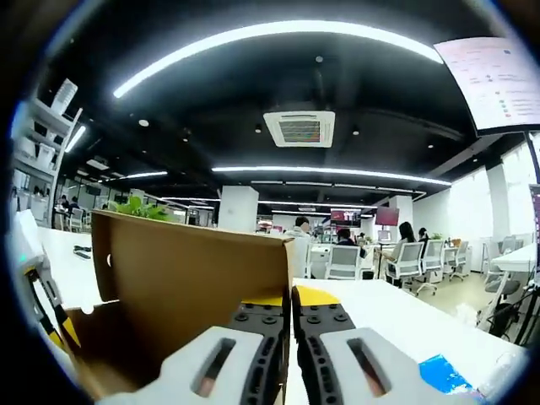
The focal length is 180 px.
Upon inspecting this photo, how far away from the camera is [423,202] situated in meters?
4.358

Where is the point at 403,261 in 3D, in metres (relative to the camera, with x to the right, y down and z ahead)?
(1.789, 0.847, 2.117)

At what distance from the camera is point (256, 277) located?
112mm

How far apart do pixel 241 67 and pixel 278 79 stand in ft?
1.511

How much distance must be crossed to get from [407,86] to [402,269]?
256.1 centimetres

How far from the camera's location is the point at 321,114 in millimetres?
2028

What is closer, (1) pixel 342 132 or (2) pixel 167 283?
(2) pixel 167 283

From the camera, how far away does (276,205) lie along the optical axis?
4.944m

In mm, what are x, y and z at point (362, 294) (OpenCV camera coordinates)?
(334, 381, 634)

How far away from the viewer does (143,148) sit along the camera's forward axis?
301.5 cm

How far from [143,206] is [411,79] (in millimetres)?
2673

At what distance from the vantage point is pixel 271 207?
4.977 m

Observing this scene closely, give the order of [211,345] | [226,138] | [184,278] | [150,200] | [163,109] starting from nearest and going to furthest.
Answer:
[211,345]
[184,278]
[163,109]
[226,138]
[150,200]

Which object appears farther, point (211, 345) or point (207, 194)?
point (207, 194)

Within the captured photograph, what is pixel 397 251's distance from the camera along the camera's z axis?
86.57 inches

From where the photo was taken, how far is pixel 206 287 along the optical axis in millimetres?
123

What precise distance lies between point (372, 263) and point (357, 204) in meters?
1.808
